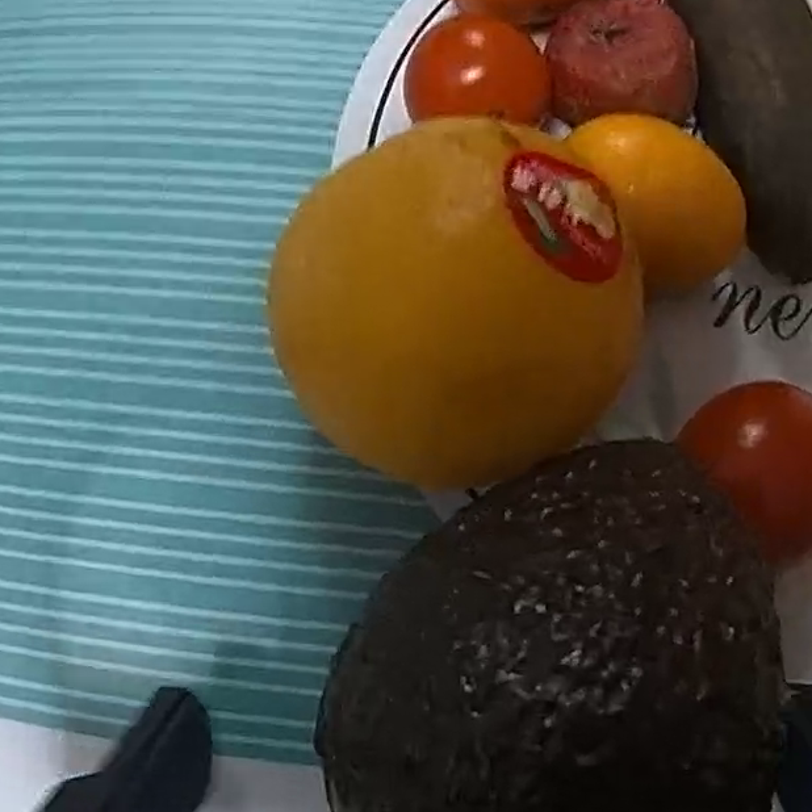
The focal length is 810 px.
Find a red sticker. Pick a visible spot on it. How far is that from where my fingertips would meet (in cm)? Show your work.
Where the fingertips would meet: at (479, 695), depth ≈ 13.1 cm
Red sticker: at (563, 208), depth ≈ 9.6 cm
Ahead = object depth - fingertip depth = 9.6 - 13.1 = -3.5 cm
Right of the fingertips ≈ 1.0 cm
Down from the fingertips ≈ -6.9 cm
Straight-line distance = √(ahead² + right² + down²) = √((-3.5)² + 1.0² + (-6.9)²) = 7.8 cm
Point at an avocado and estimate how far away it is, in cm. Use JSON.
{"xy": [548, 711], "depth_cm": 7.9}
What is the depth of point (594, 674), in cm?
8.1
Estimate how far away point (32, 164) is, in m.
0.136
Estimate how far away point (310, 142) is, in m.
0.145
